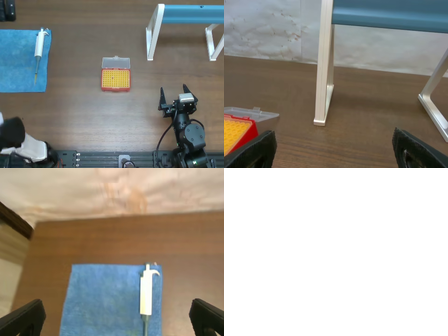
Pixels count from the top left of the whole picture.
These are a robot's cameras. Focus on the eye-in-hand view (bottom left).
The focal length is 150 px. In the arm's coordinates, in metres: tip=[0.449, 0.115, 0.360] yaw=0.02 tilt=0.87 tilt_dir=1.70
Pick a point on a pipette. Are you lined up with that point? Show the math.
Pipette: pixel (146, 293)
Spot straight below the gripper: (136, 315)
Error right in the picture ≈ 0.027 m
Error up in the picture ≈ 0.055 m
Picture right, in the arm's axes = (cos(yaw), sin(yaw)) = (cos(0.02), sin(0.02)) = (1.000, 0.020)
Picture up, in the arm's axes = (-sin(yaw), cos(yaw)) = (-0.020, 1.000)
Move = error right × picture right + error up × picture up = 0.027 × (1.000, 0.020) + 0.055 × (-0.020, 1.000) = (0.026, 0.056) m
Goal = tip + move = (0.449, 0.115) + (0.026, 0.056) = (0.475, 0.171) m
Length of the move = √(0.026² + 0.056²) = 0.062 m
Lined up (within 0.02 m)? 0.062 ≥ 0.02, so no
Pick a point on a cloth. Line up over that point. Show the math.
Cloth: pixel (102, 299)
Spot straight below the gripper: (136, 315)
Error right in the picture ≈ -0.101 m
Error up in the picture ≈ 0.042 m
Picture right, in the arm's axes = (cos(yaw), sin(yaw)) = (cos(0.02), sin(0.02)) = (1.000, 0.020)
Picture up, in the arm's axes = (-sin(yaw), cos(yaw)) = (-0.020, 1.000)
Move = error right × picture right + error up × picture up = -0.101 × (1.000, 0.020) + 0.042 × (-0.020, 1.000) = (-0.102, 0.040) m
Goal = tip + move = (0.449, 0.115) + (-0.102, 0.040) = (0.347, 0.155) m
Length of the move = √((-0.102)² + 0.040²) = 0.110 m
Lined up before moving (within 0.02 m)? 0.110 ≥ 0.02, so no
